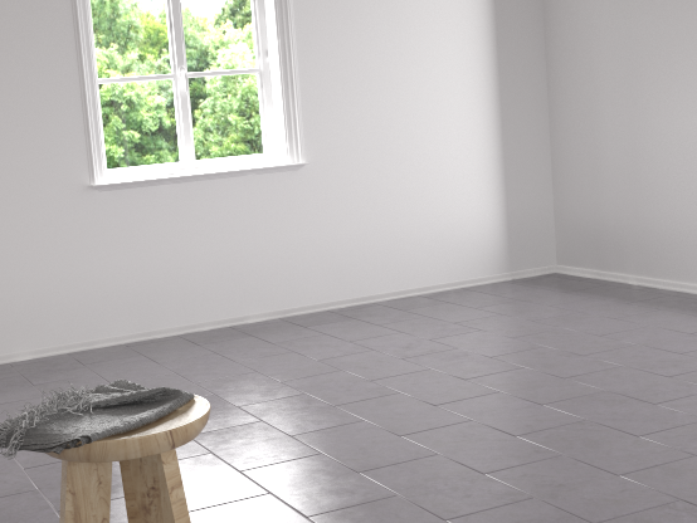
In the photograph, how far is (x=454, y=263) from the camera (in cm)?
682

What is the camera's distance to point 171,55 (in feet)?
19.9

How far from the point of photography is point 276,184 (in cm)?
621

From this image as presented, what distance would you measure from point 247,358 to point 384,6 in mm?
2340

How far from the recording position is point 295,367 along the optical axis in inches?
199

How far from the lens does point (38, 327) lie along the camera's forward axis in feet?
18.6

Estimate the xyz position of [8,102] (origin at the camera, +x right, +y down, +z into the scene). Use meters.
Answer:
(-1.71, -0.80, 5.48)

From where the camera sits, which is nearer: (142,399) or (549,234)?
(142,399)

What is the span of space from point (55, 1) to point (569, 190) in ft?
10.8

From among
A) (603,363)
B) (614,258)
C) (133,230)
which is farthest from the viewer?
(614,258)

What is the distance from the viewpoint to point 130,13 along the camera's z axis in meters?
5.95

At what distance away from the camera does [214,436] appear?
406 centimetres

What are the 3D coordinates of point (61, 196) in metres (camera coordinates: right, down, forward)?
(-1.48, -0.33, 5.65)

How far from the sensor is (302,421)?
13.7 ft

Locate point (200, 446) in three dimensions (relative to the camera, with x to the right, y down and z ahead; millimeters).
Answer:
(-526, 659, 3946)

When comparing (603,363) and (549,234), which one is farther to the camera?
(549,234)

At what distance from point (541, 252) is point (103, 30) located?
3.04 meters

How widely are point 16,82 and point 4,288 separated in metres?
1.05

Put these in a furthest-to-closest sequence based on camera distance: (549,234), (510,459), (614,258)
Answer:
(549,234)
(614,258)
(510,459)

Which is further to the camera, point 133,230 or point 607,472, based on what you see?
point 133,230

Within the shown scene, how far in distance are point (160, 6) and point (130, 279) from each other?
1506mm

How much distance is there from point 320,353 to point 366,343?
0.27m

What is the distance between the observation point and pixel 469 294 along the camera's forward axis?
660 cm
